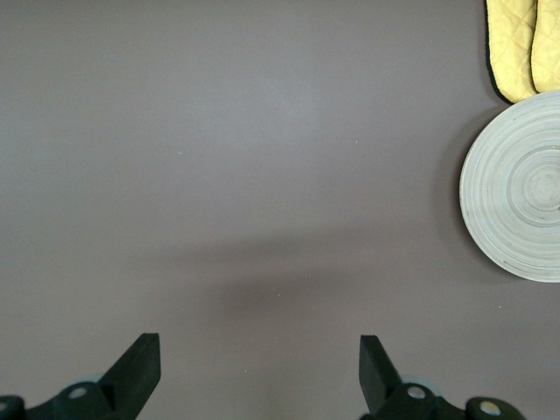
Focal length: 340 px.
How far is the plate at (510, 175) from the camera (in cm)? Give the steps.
Real size ≈ 26.5 cm
Edge pixels: (509, 108), (509, 271)
Size in pixels = 271 − 108 = 163 px
Distance from the camera = focal length × real size ÷ size in pixels = 340 × 26.5 ÷ 163 = 55.3 cm
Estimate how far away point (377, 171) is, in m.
0.55
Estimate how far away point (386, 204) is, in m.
0.56
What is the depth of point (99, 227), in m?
0.55
